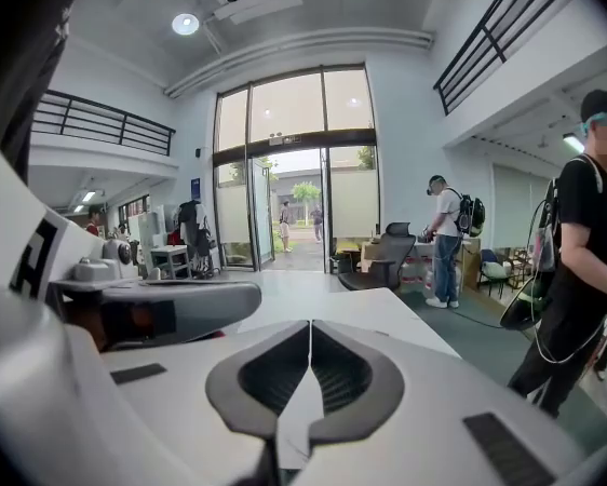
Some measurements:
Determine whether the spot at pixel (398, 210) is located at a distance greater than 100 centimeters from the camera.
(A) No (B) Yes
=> (B) Yes
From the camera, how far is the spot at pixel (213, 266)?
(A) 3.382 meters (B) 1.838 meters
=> (A) 3.382 meters
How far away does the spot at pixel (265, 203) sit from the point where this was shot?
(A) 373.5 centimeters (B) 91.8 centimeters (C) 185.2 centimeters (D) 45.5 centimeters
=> (A) 373.5 centimeters
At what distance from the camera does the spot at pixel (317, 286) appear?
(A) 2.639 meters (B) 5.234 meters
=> (A) 2.639 meters
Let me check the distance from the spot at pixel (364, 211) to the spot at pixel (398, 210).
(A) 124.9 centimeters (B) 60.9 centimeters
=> (B) 60.9 centimeters
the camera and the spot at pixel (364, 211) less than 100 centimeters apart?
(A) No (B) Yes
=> (A) No
